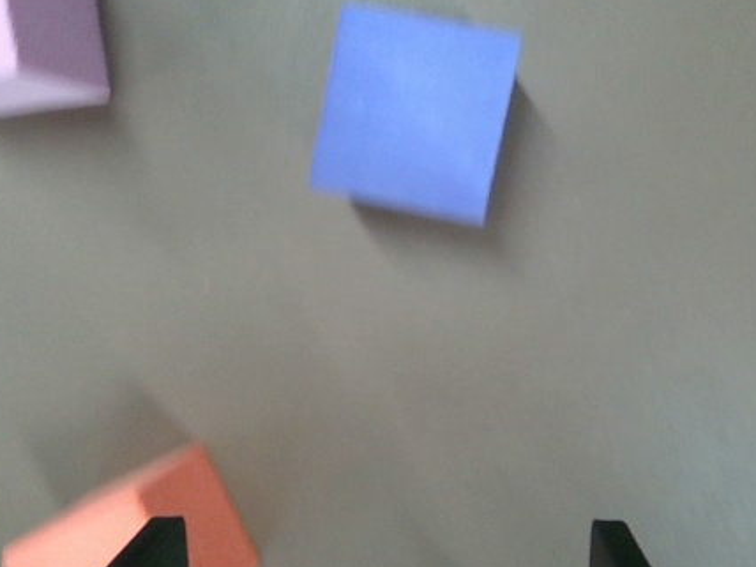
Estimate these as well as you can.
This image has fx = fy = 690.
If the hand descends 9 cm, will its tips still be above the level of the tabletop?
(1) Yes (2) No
1
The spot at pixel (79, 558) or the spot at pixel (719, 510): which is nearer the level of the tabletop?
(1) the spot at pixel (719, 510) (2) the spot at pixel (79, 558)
1
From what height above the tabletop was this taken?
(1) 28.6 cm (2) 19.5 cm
1
